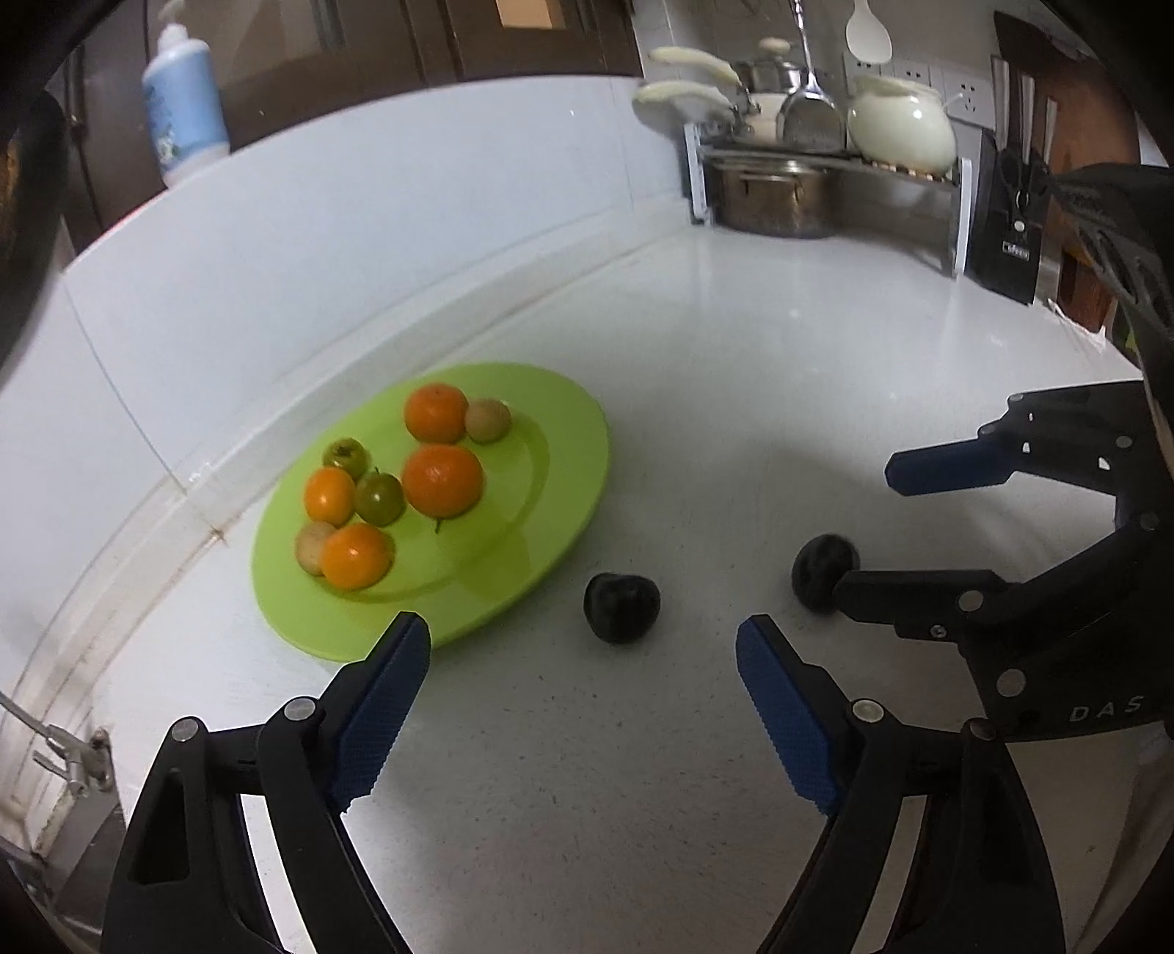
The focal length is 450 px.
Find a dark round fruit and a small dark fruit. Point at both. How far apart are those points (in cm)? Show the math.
Dark round fruit: at (825, 558), depth ≈ 14.7 cm
Small dark fruit: at (621, 607), depth ≈ 15.5 cm
Difference across the image ≈ 7.7 cm
Depth difference = 15.5 - 14.7 = 0.8 cm
Distance = √(difference across the image² + depth difference²) = √(7.7² + 0.8²) = 7.7 cm
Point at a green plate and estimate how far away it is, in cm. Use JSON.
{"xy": [458, 574], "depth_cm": 19.2}
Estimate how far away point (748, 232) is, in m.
0.530
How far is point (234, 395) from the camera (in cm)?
25.7
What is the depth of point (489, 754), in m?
0.142
